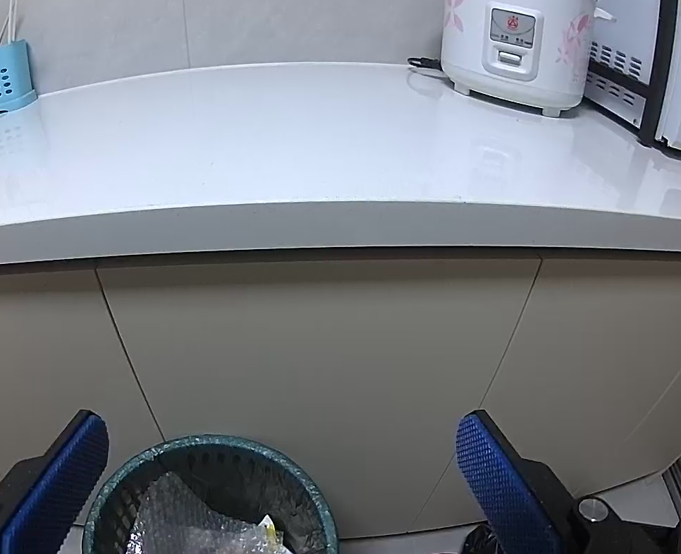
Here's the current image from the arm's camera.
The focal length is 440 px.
Operator: Tell me the distance between the camera and the spot at pixel (x=208, y=209). (in centimeters)
Robot: 28.1cm
Operator: Quick one: depth of the spot at pixel (x=85, y=275) (centimeters)?
Robot: 31.9cm
Operator: Tell me how far it is between the spot at pixel (x=429, y=133) and the spot at pixel (x=1, y=454). (in centimeters)
Robot: 77.1cm
Operator: What's the length of the vector from the spot at pixel (x=188, y=342) to the spot at pixel (x=103, y=155) (centimeters)?
Robot: 19.9cm
Operator: Could you tell me how far apart the spot at pixel (x=85, y=275) and the spot at pixel (x=208, y=209) really are (centimeters)?
Robot: 13.7cm
